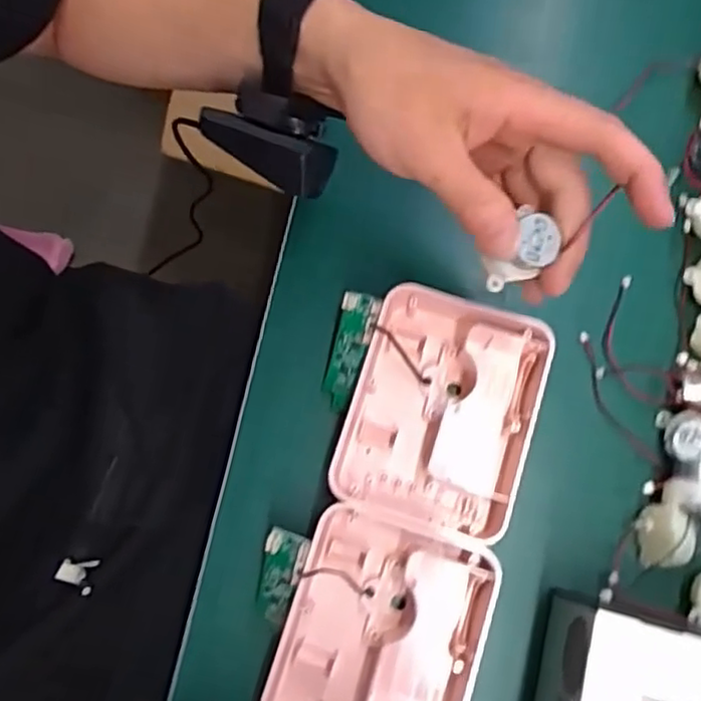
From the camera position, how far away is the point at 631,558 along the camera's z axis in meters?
0.384

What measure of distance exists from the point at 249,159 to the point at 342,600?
247 millimetres

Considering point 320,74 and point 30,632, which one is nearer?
point 320,74

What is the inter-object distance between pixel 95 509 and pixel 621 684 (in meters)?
0.364

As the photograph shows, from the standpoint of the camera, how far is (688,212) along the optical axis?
1.339 feet

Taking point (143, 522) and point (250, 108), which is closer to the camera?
point (250, 108)

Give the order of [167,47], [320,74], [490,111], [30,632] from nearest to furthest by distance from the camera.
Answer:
[490,111], [320,74], [167,47], [30,632]

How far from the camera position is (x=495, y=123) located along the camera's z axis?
0.290m

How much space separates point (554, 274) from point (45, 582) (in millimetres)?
405

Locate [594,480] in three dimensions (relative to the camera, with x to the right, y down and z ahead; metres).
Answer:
(0.154, 0.082, 0.421)

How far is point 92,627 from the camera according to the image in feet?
1.529

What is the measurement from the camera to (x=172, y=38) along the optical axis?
353 millimetres

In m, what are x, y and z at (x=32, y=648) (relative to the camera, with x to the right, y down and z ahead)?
(-0.221, 0.207, 0.463)

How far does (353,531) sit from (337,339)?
112mm

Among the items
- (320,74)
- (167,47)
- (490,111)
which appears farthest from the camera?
(167,47)

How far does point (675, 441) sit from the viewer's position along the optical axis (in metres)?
0.374

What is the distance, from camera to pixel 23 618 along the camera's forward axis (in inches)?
18.39

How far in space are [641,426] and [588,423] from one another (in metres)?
0.039

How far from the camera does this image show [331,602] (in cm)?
37.7

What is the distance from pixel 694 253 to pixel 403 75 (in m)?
0.237

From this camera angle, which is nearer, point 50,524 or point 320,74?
point 320,74

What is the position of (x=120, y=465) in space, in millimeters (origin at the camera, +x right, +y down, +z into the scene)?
(-174, 87, 503)

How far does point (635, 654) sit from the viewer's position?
0.981ft
